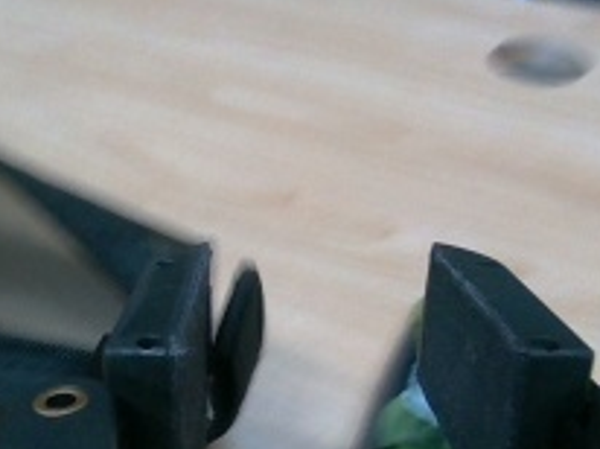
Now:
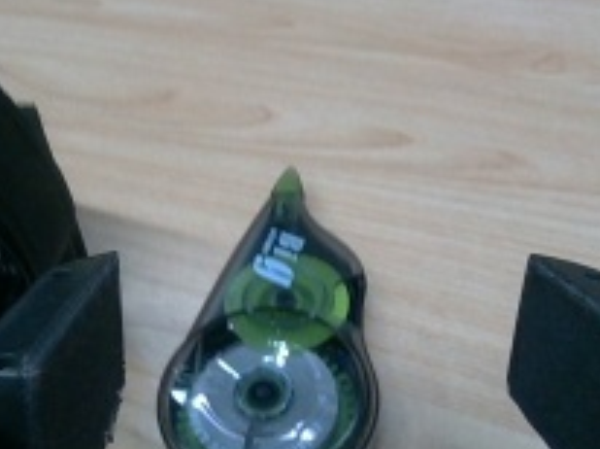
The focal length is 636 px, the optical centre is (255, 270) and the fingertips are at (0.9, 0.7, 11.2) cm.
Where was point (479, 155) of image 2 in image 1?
[592, 300]
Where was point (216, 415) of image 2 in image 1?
out of view
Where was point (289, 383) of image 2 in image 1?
out of view
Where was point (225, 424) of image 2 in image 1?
out of view
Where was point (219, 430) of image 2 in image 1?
out of view
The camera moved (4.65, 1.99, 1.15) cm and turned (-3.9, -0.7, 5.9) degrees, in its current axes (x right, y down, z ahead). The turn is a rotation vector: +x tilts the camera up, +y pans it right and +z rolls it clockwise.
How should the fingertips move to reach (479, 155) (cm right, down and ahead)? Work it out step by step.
Match in image 1: (592, 300)
Lens distortion: small
Corrected for the turn = (592, 300) rotated by (3.9, 0.7, -5.9) degrees = (601, 221)
Shift in x = 601 - 479 = 122 px
Pixels from centre = 601 - 255 = 346 px
Depth = (focal length * move right - pixels from centre * move ahead) / shift = (636 * 4.65 - 346 * 1.15) / 122 = (2957.4 - 397.9) / 122 = 2559.5 / 122 = 21.0 cm
Right of the camera = (x - centre x) * depth / focal length = (479 - 255) * 21.0 / 636 = 7.4 cm
Down from the camera = (y - centre y) * depth / focal length = (155 - 270) * 21.0 / 636 = -3.8 cm
Offset = (right, down, depth) - fingertips = (7.4, -3.8, 21.0) - (0.9, 0.7, 11.2) = (6.5, -4.5, 9.8) cm
Is that point where the fingertips would close? no
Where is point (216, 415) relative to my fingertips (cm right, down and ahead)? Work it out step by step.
Match in image 1: out of view, so can't triangulate
Estimated depth ≈ 13.8 cm
Right of the camera = (x - centre x) * depth / focal length = (216 - 255) * 13.8 / 636 = -0.8 cm
Down from the camera = (y - centre y) * depth / focal length = (415 - 270) * 13.8 / 636 = 3.1 cm
Offset = (right, down, depth) - fingertips = (-0.8, 3.1, 13.8) - (0.9, 0.7, 11.2) = (-1.7, 2.4, 2.6) cm
Is that point where the fingertips would close? no
